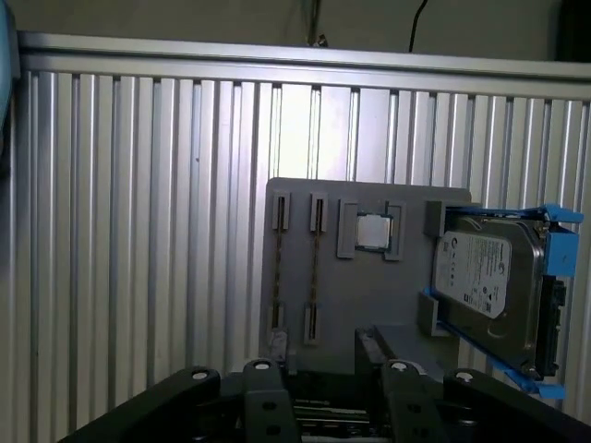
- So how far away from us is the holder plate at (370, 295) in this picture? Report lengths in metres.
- 0.37 metres
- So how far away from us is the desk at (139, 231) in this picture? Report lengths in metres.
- 0.37 metres
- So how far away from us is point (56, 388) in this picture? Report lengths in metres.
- 0.38 metres
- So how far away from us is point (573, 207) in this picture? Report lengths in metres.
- 0.38 metres
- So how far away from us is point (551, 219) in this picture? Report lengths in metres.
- 0.21 metres
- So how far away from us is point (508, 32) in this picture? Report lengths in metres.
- 0.46 metres
